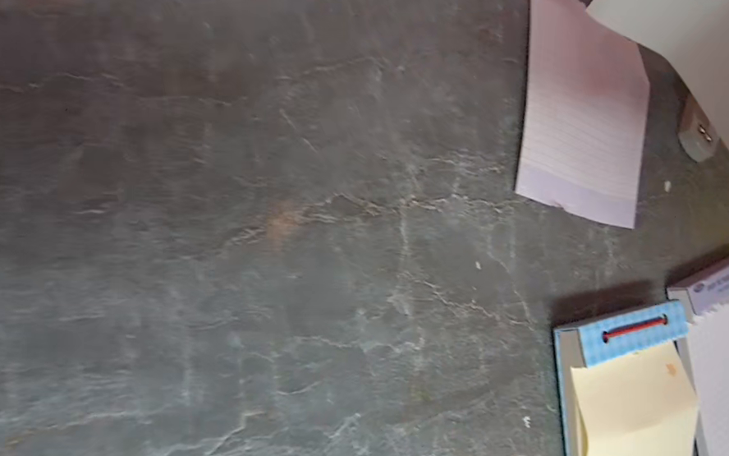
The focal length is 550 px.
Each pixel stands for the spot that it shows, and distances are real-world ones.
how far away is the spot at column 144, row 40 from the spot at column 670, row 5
Around 7.8 inches.
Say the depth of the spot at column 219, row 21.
Around 8.7 inches.
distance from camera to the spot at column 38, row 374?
Around 6.8 inches.
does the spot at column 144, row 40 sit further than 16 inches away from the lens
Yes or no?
No.
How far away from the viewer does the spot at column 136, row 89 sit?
Around 7.9 inches.
